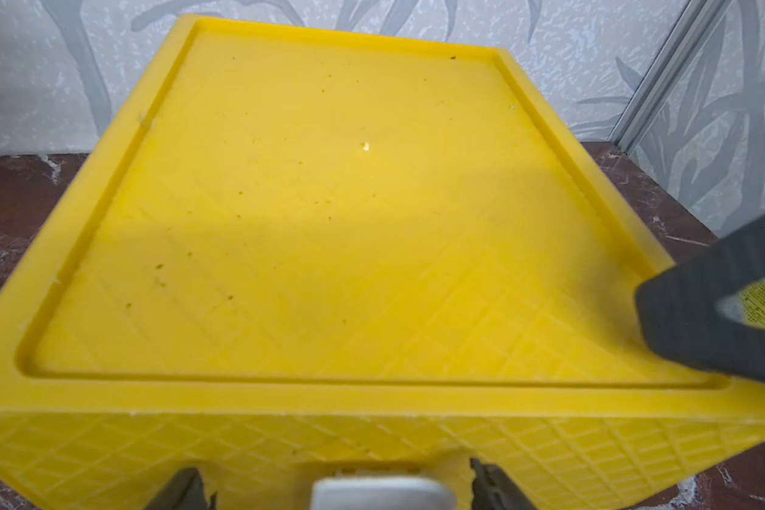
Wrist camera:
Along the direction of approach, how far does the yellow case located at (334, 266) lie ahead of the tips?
The yellow case located at (334, 266) is 1.5in ahead.
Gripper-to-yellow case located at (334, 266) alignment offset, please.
Slide 0.0in left and 1.3in up.
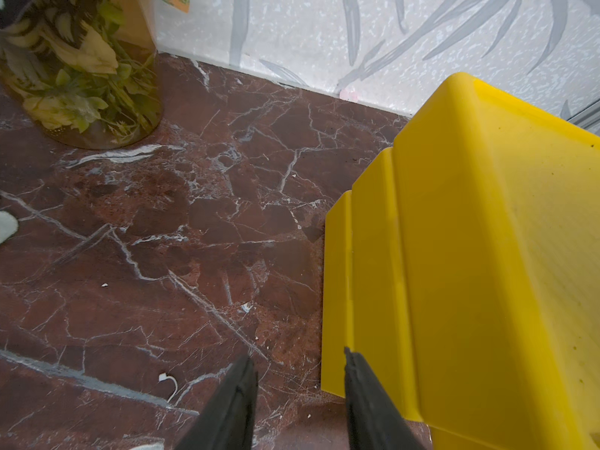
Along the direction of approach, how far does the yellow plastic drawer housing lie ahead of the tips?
The yellow plastic drawer housing is 1.6in ahead.
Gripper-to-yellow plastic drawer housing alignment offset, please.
Slide 3.7in right and 0.8in up.
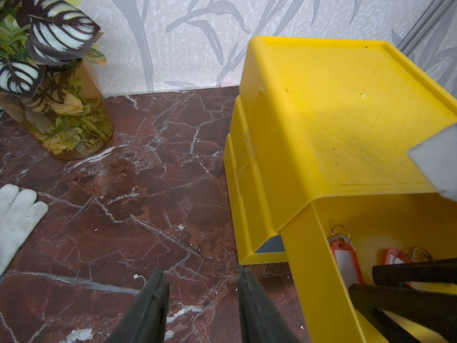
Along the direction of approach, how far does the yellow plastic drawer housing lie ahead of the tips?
The yellow plastic drawer housing is 4.8in ahead.
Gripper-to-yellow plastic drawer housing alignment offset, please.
Slide 4.9in right and 2.3in up.
